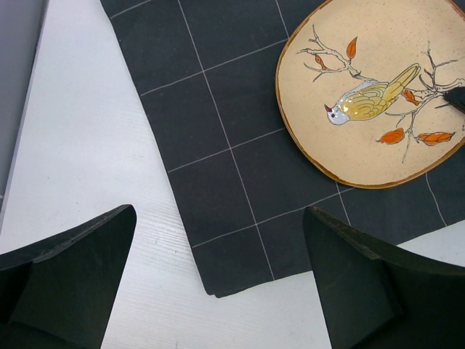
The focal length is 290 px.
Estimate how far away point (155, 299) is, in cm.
32.2
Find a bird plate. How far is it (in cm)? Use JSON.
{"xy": [367, 69], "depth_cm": 29.3}
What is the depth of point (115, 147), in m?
0.313
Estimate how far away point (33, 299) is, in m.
0.072
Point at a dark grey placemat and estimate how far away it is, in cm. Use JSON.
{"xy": [200, 57], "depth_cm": 30.3}
